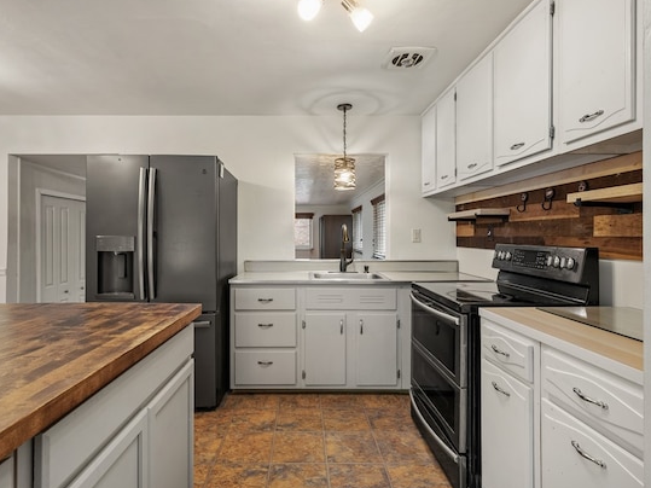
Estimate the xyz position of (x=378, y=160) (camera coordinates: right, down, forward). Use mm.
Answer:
(679, -1103, 4696)

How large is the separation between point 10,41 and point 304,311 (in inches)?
99.0

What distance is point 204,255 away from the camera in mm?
2436

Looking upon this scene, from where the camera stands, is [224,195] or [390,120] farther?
[390,120]

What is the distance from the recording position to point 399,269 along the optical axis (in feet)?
11.1

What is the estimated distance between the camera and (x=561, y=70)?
1559mm

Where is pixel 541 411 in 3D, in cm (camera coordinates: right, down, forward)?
(74, 58, 129)

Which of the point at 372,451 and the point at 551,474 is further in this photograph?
the point at 372,451

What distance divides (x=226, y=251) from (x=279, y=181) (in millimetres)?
898

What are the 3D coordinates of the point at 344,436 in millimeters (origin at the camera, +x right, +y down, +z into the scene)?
(110, 1183, 2214)

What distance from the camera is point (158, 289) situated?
94.8 inches

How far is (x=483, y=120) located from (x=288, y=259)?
6.33ft

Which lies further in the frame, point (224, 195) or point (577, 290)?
point (224, 195)

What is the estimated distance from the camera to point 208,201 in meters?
2.44

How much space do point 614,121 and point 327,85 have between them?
1812 millimetres

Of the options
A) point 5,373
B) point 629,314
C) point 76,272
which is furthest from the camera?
point 76,272

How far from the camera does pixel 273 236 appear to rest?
3.31m

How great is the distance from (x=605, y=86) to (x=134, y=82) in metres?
2.73

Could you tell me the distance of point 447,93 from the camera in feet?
8.81

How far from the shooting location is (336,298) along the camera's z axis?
2.75 meters

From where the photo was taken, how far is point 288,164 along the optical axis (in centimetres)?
329

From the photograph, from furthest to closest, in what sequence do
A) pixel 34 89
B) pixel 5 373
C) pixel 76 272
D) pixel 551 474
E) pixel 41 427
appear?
1. pixel 76 272
2. pixel 34 89
3. pixel 551 474
4. pixel 5 373
5. pixel 41 427

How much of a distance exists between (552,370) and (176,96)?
2.93 m
